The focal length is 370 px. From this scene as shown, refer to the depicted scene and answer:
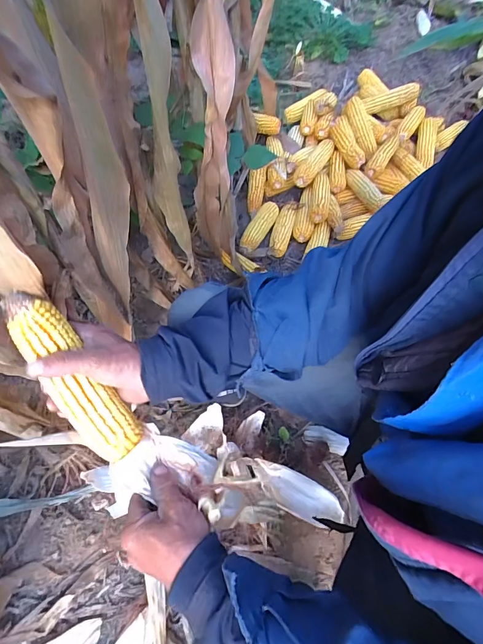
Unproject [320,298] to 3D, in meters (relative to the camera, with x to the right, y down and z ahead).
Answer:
(0.081, -0.024, 0.383)

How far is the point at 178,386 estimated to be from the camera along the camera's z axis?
39.2 centimetres

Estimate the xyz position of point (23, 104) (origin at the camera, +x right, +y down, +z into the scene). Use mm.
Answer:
(-233, -231, 396)

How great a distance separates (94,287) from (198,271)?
1.500 feet

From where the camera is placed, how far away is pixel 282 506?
0.776 meters

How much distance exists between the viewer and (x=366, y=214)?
1132 mm

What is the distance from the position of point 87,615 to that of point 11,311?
681 millimetres

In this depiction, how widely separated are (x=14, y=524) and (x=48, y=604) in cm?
17.4

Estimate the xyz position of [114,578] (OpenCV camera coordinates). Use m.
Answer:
(-0.257, 0.519, 0.753)

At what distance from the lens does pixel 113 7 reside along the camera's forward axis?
0.467 meters

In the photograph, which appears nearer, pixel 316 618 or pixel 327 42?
pixel 316 618

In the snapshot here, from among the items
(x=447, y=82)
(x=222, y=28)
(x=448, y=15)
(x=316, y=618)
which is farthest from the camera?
(x=448, y=15)

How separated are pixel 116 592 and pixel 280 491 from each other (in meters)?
0.383

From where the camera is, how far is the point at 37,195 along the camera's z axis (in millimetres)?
483

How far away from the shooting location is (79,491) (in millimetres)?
782

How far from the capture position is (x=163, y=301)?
89.9cm

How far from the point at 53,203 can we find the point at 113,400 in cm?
28.5

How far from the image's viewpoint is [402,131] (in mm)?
1247

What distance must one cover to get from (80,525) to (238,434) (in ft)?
1.224

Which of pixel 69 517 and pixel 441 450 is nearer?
pixel 441 450

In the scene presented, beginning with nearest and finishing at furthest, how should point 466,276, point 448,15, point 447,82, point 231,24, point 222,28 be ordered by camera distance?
point 466,276 < point 222,28 < point 231,24 < point 447,82 < point 448,15

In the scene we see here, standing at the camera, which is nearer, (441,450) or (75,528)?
(441,450)

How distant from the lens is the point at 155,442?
41.6cm
